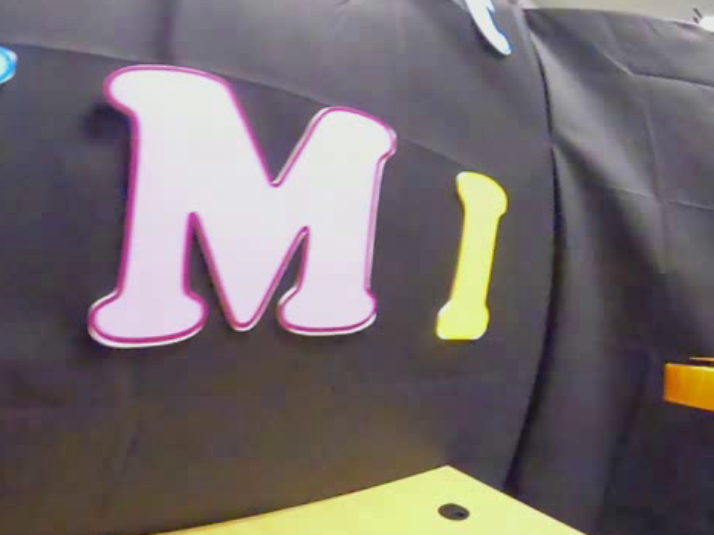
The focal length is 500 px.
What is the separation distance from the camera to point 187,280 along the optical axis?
0.46 m

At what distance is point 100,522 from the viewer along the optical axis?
0.41 metres

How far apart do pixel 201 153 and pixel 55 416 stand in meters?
0.33

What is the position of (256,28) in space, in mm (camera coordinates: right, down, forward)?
(-81, -311, 489)

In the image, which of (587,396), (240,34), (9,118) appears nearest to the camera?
(9,118)

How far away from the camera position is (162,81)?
423mm

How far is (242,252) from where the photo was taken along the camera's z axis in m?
0.49

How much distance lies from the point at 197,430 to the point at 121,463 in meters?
0.10

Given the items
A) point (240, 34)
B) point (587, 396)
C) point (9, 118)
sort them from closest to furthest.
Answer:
point (9, 118), point (240, 34), point (587, 396)

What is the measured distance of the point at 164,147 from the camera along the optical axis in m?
0.43

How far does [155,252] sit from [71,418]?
201 millimetres

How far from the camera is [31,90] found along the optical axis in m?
0.34

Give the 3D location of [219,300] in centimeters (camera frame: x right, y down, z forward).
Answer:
(-14.0, 3.7, 48.4)

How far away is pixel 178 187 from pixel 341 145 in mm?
213

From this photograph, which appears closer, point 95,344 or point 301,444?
point 95,344

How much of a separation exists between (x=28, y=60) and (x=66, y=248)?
0.21m

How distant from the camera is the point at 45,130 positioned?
1.156 ft

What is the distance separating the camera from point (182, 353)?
46.7 cm

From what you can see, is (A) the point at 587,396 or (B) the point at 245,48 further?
(A) the point at 587,396

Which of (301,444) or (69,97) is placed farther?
(301,444)

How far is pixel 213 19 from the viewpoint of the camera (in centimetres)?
45.6

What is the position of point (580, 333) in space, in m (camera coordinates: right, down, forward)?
(0.503, 0.127, 1.001)

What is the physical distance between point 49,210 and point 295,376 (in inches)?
13.69
